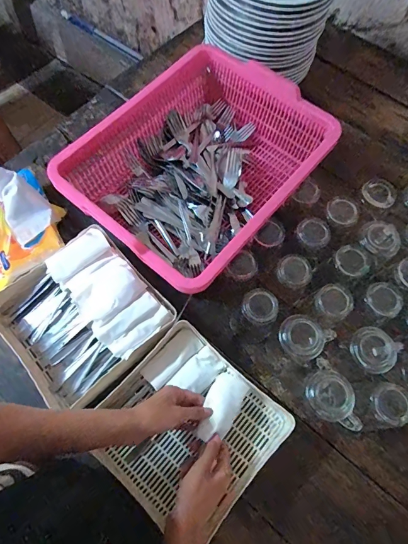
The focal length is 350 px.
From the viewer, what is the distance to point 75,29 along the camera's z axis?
61.46 inches

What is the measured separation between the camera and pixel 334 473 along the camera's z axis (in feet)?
1.64

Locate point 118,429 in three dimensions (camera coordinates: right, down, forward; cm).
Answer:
(-9.8, 18.0, 40.5)

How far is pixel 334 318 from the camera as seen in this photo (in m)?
0.50

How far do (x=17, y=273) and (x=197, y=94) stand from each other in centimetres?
47.8

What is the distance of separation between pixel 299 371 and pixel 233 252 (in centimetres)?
21.3

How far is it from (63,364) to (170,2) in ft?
4.20

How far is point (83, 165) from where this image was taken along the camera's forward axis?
1.915 feet

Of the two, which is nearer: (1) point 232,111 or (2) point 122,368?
(2) point 122,368

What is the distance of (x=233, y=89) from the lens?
66.5 cm

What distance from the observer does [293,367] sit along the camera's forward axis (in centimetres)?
54.7

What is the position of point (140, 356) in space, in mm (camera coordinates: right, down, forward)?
(-91, 120, 505)

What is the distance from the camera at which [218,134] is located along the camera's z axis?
670 mm

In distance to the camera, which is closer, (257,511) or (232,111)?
(257,511)

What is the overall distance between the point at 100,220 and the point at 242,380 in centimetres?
31.4

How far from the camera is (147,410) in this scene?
43.0cm

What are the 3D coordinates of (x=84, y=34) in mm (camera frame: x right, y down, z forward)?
(-533, -1053, 1571)

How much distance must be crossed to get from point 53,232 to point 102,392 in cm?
26.5

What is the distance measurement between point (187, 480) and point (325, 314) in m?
0.28

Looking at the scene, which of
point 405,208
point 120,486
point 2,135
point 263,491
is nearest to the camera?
point 120,486

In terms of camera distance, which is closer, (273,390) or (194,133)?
(273,390)

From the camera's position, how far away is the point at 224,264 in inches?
19.35

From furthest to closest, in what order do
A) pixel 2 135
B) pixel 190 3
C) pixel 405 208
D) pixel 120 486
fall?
pixel 2 135 > pixel 190 3 > pixel 405 208 > pixel 120 486
